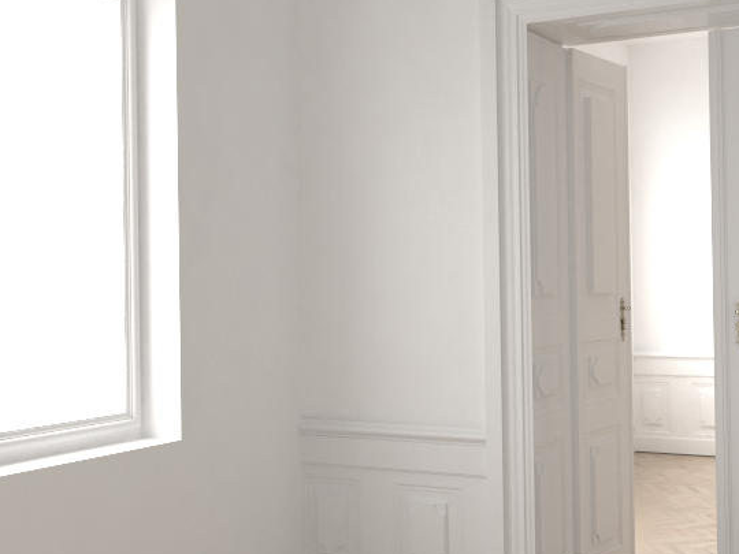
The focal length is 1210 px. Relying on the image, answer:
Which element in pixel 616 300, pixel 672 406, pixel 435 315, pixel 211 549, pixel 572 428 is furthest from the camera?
pixel 672 406

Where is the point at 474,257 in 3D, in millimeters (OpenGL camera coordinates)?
(418, 78, -4920)

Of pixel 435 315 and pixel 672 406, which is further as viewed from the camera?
pixel 672 406

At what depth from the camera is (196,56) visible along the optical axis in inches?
182

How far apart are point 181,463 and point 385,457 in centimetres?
97

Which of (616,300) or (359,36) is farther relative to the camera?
(616,300)

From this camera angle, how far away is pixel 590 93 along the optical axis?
18.1ft

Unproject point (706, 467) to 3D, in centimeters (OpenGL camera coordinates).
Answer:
(246, -139, -912)

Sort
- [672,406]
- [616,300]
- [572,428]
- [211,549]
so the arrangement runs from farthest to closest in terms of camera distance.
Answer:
[672,406] > [616,300] > [572,428] > [211,549]

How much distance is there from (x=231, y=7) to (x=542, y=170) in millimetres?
1430

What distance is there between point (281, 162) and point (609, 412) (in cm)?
190

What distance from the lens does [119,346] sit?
4512 millimetres

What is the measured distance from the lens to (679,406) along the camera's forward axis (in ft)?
32.0

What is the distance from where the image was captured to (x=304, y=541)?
17.3 ft

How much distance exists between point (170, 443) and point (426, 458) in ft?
3.68

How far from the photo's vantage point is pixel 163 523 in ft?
14.4

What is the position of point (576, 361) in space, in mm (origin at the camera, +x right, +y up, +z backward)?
(893, -367, -5335)

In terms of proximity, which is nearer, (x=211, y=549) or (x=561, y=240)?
(x=211, y=549)

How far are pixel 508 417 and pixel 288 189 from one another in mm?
1347

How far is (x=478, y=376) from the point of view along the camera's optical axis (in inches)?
193

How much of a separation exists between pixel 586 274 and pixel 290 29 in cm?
169

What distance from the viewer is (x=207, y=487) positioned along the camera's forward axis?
183 inches

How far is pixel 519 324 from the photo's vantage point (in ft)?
15.8
